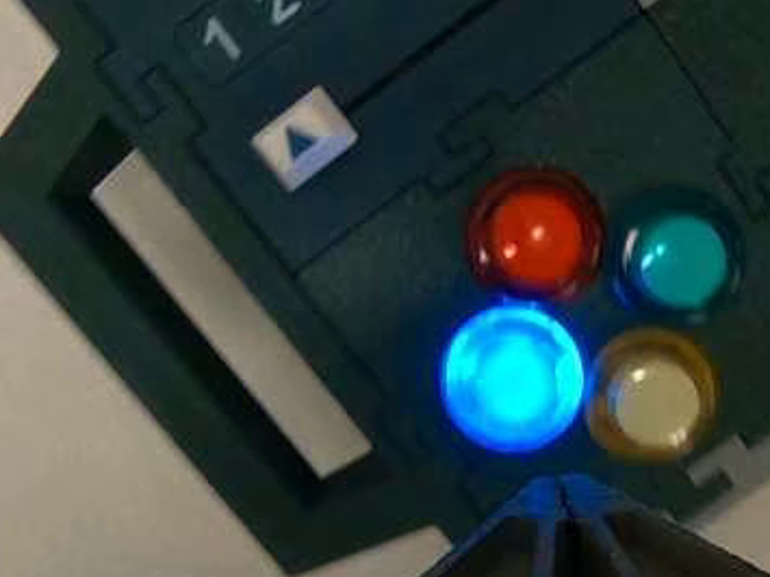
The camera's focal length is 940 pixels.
### width of the yellow button at (651, 393)?
2.9 centimetres.

### width of the red button at (536, 239)?
3.1 centimetres.

### width of the blue button at (512, 378)?
3.4 centimetres.

### If I'm looking through this camera, how far away is the blue button at (512, 378)?
21.4 centimetres.

### Can you estimate how far the blue button at (512, 378) is from the white slider at (306, 139)?
6.9 centimetres.

### What distance is the red button at (536, 239) from the camera at?
20.7 centimetres.

